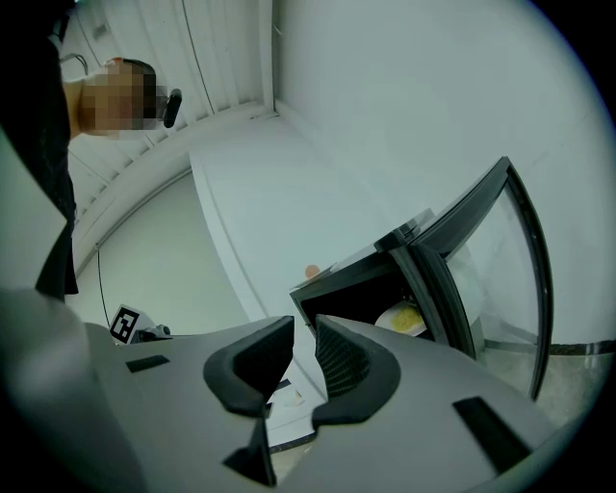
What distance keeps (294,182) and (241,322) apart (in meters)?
1.027

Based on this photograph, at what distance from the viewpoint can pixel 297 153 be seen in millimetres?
1098

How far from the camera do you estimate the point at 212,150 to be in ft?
3.520

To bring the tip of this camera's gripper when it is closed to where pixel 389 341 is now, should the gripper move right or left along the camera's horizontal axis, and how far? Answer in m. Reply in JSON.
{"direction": "right", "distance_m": 0.050}

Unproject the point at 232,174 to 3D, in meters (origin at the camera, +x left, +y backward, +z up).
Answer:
(0.597, -1.005, 0.554)

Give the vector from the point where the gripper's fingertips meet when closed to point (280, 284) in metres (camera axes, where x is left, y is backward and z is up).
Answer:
(0.153, -0.708, -0.175)

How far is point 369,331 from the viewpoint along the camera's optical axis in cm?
7.7

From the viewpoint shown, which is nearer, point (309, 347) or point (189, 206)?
point (309, 347)

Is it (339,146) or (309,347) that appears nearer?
(309,347)

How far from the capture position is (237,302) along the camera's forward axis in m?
0.858

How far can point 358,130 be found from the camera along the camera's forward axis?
72.5 centimetres

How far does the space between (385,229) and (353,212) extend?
0.245 metres

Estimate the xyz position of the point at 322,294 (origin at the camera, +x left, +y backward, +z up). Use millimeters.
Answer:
(-33, -321, -112)

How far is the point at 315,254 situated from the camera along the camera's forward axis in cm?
87.4

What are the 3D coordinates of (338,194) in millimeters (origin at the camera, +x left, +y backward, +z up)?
(-215, -1000, 359)

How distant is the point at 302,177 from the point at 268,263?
0.669 metres

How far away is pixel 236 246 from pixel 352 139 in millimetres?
1014

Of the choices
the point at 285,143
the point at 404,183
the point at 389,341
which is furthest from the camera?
the point at 285,143

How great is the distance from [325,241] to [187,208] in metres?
1.190

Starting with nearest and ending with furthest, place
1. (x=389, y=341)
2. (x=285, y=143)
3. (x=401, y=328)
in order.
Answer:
1. (x=389, y=341)
2. (x=401, y=328)
3. (x=285, y=143)

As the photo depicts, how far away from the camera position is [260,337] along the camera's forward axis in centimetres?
6.9

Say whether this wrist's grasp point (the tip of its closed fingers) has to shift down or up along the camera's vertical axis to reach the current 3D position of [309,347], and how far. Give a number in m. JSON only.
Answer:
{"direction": "down", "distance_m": 0.525}

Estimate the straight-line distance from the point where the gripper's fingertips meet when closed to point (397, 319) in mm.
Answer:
277

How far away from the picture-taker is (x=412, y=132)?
48.4 cm

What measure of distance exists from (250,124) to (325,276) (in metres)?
1.722

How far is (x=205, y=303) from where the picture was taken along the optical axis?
0.835m

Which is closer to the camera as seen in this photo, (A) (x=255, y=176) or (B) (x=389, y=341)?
(B) (x=389, y=341)
